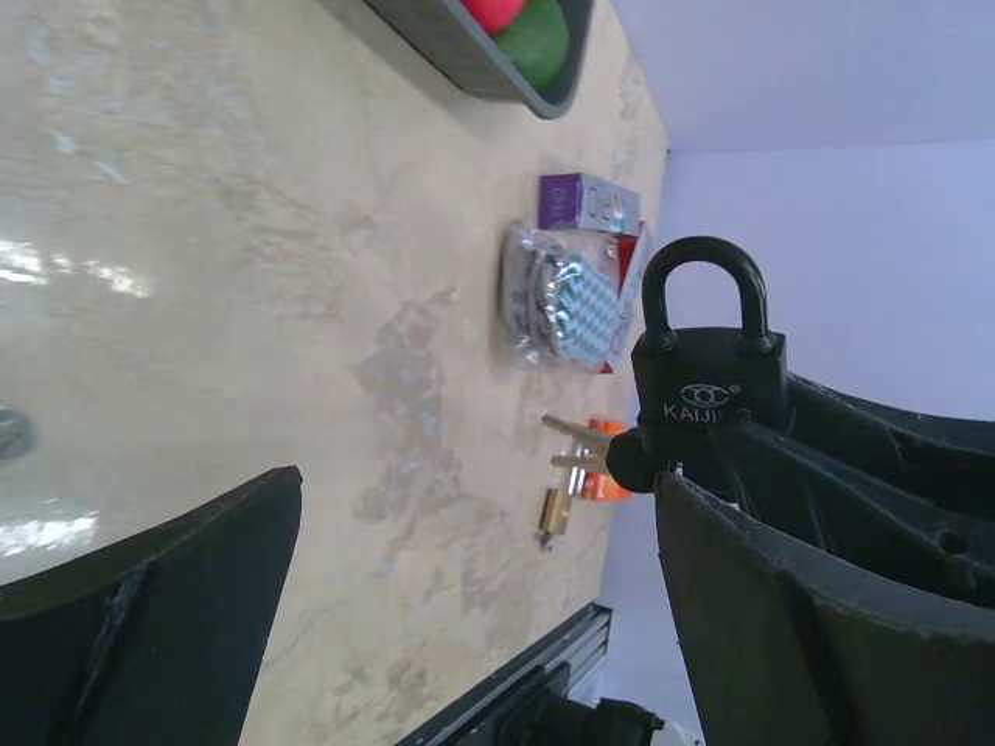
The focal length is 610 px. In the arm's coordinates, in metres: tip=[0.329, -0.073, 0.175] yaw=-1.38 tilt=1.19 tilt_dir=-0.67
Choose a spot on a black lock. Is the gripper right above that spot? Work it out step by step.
Black lock: pixel (703, 379)
Going straight down, the gripper lands at: (85, 402)
Gap right in the picture ≈ 0.096 m
Gap up in the picture ≈ 0.012 m
Picture right, in the arm's axes = (cos(yaw), sin(yaw)) = (cos(-1.38), sin(-1.38)) = (0.190, -0.982)
Picture up, in the arm's axes = (-sin(yaw), cos(yaw)) = (0.982, 0.190)
Move = gap right × picture right + gap up × picture up = 0.096 × (0.190, -0.982) + 0.012 × (0.982, 0.190) = (0.030, -0.092) m
Goal = tip + move = (0.329, -0.073) + (0.030, -0.092) = (0.359, -0.165) m
Distance to move = √(0.030² + (-0.092)²) = 0.097 m
Lined up (within 0.02 m)? 0.097 ≥ 0.02, so no
